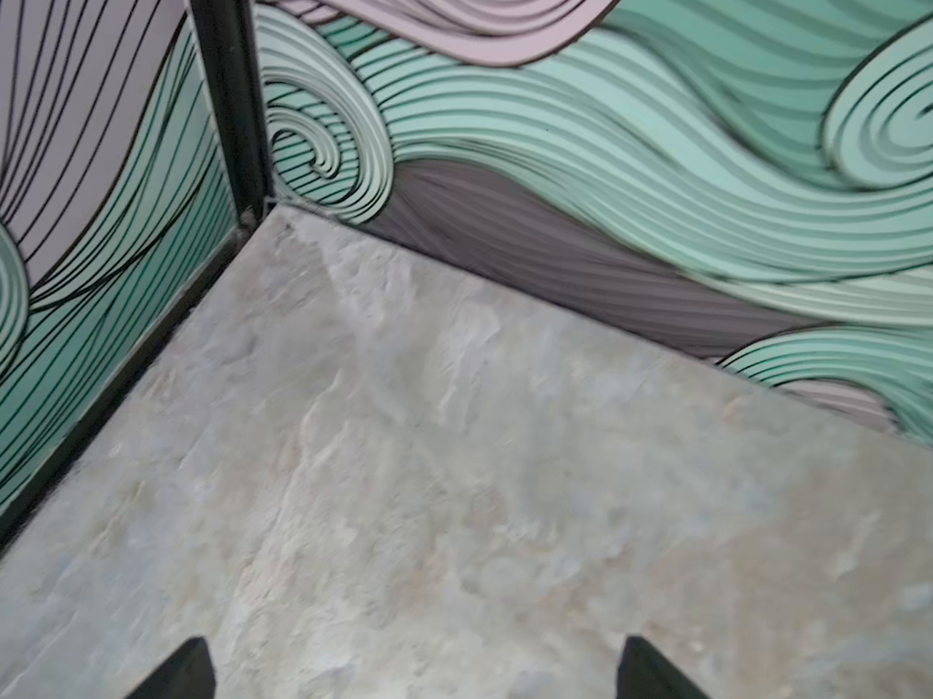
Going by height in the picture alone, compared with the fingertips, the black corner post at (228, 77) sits higher.
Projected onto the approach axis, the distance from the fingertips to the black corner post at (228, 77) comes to 0.366 m.
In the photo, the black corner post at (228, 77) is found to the left of the gripper.
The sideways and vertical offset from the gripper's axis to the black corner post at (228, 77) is 0.137 m left and 0.118 m up.
